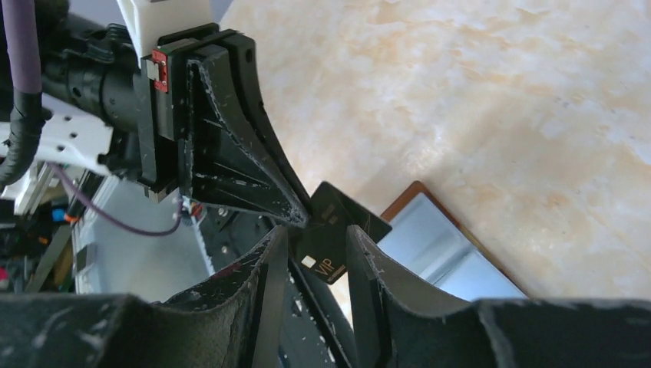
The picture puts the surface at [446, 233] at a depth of 27.7 cm.
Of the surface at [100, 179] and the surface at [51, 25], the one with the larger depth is the surface at [100, 179].
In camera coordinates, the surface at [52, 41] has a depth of 18.4 cm.
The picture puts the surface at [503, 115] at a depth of 27.3 cm.
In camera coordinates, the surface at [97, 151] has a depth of 37.7 cm.
